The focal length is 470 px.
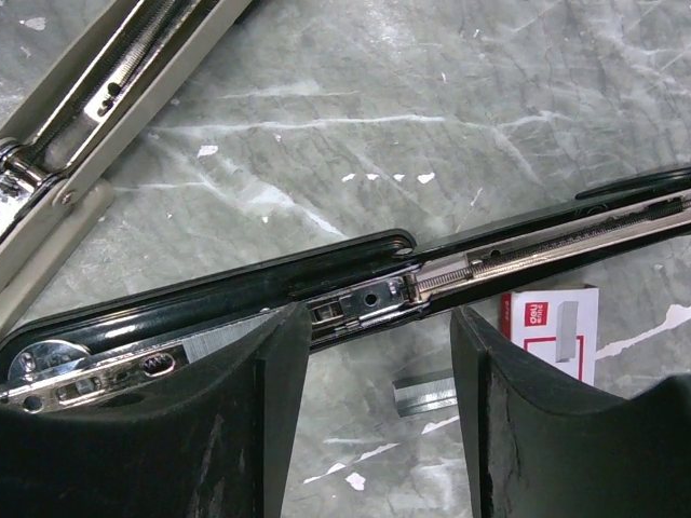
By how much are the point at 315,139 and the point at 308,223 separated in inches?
1.26

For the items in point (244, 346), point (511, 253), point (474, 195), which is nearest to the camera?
point (244, 346)

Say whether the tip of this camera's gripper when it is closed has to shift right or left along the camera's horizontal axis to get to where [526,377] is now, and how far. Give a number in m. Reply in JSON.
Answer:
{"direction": "right", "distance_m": 0.021}

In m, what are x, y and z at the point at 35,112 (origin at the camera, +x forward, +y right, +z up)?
(0.149, -0.092, 0.044)

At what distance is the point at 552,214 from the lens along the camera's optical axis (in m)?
0.162

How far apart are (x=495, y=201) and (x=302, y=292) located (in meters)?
0.086

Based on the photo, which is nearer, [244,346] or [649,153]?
[244,346]

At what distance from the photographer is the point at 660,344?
0.201 m

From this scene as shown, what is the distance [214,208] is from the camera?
180 mm

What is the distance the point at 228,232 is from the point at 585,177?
14.8 centimetres

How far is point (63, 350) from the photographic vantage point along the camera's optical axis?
17.2 cm

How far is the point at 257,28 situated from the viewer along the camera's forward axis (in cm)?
17.4

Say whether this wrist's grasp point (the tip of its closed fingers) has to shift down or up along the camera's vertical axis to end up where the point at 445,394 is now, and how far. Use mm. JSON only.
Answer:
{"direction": "down", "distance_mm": 39}

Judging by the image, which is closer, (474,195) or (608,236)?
(608,236)

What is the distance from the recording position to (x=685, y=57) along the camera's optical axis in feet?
0.610

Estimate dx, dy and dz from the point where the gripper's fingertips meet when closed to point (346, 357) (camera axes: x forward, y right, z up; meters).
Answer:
(0.041, -0.011, -0.022)

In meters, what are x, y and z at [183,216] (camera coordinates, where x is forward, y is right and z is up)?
(0.180, -0.059, 0.016)

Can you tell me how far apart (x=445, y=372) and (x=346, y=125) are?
0.355 feet

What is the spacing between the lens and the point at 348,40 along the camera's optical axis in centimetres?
17.6

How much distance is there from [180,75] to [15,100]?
59 millimetres

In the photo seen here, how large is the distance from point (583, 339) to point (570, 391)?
131mm

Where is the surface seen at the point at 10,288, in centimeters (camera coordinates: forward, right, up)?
(17.1, -11.3, -1.0)

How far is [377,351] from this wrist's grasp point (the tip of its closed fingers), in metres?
0.046

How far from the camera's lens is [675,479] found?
33 mm

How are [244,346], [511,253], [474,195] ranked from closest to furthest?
[244,346] → [511,253] → [474,195]

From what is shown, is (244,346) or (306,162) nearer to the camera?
(244,346)

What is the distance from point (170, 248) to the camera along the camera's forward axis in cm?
18.1
